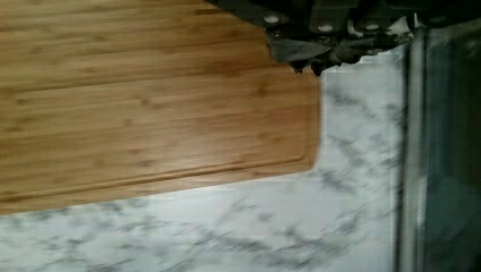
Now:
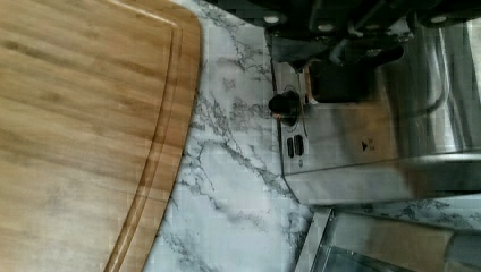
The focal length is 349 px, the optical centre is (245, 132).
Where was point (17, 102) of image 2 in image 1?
[214, 44]
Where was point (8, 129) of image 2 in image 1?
[217, 61]
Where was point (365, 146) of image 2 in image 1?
out of view
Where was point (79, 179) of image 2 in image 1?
[266, 74]
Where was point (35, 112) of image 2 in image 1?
[226, 46]
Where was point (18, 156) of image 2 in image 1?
[230, 74]
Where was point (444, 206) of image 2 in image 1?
out of view
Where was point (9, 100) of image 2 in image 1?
[210, 45]
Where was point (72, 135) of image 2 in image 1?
[250, 52]
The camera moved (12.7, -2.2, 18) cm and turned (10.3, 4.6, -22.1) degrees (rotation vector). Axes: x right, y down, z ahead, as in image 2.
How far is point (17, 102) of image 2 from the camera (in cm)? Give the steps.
Same point in image 1: (214, 44)
Lens distortion: small
Without the rotation = (214, 44) rotated by (-10.3, -4.6, 22.1) degrees = (210, 96)
Parallax in x = 210 - 17 = 193 px
Pixels from centre = 210 - 245 = -35 px
Depth = (focal length × move right - pixels from centre × move ahead) / parallax = (349 × 12.7 - (-35) × 18) / 193 = (4432.3 - (-630)) / 193 = 5062.3 / 193 = 26.2 cm
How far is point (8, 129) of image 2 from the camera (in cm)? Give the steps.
Same point in image 1: (217, 61)
Lens distortion: small
Without the rotation = (217, 61) rotated by (-10.3, -4.6, 22.1) degrees = (207, 112)
Parallax in x = 207 - 8 = 199 px
Pixels from centre = 207 - 245 = -38 px
Depth = (focal length × move right - pixels from centre × move ahead) / parallax = (349 × 12.7 - (-38) × 18) / 199 = (4432.3 - (-684)) / 199 = 5116.3 / 199 = 25.7 cm
